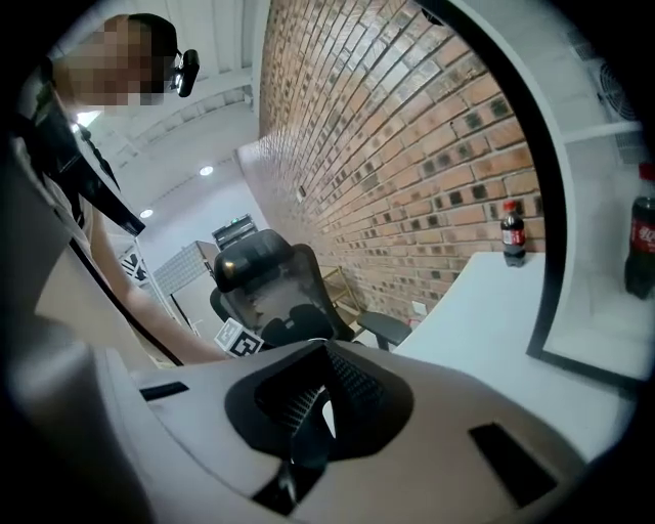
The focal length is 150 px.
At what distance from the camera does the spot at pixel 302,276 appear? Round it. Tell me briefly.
Close to 68 cm.
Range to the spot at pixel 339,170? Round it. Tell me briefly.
The spot at pixel 339,170 sits about 76 cm away.
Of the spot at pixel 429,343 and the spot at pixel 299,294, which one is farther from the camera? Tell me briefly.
The spot at pixel 299,294 lies farther out.
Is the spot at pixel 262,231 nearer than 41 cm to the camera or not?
No.
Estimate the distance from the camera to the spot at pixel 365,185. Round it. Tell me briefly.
It's about 67 cm away.
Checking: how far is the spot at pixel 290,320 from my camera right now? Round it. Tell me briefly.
Looks like 66 cm.
